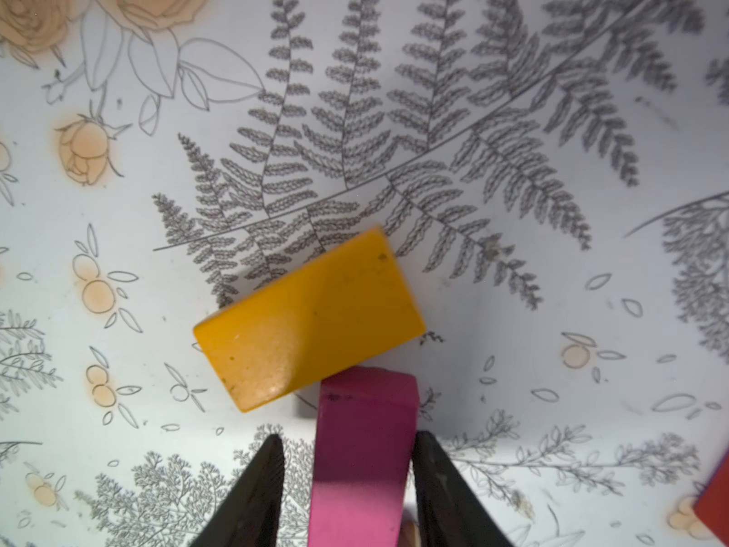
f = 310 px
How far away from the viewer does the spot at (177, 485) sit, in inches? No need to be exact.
It's about 5in away.
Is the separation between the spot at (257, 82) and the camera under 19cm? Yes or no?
yes
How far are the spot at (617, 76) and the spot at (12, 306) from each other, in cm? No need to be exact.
Around 20cm, point to point.
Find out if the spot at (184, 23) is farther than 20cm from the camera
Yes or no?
no
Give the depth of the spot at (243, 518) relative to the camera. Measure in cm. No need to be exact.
I'd say 6cm.
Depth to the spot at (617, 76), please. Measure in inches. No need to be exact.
It's roughly 3in from the lens.
